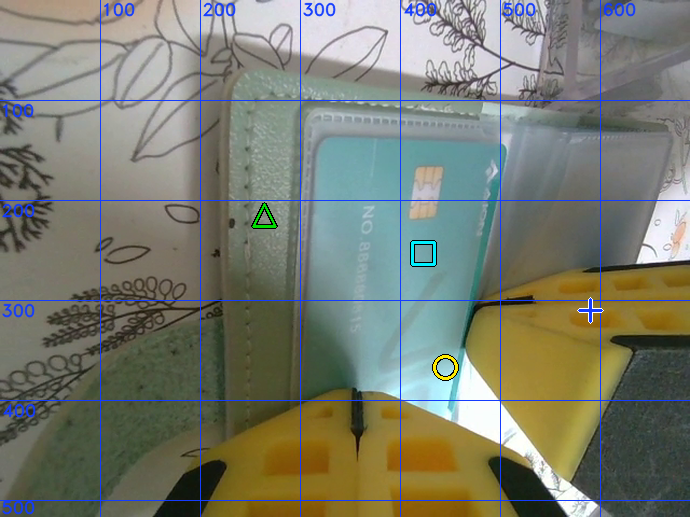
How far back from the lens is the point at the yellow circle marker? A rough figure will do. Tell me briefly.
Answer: 12 centimeters or so.
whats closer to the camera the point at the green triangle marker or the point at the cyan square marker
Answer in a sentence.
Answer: That would be the point at the green triangle marker.
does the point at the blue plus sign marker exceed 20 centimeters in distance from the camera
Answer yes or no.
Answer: No
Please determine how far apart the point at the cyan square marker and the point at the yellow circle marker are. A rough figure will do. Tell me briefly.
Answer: Around 4 centimeters.
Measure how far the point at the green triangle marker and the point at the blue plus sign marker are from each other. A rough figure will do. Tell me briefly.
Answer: Roughly 8 centimeters.
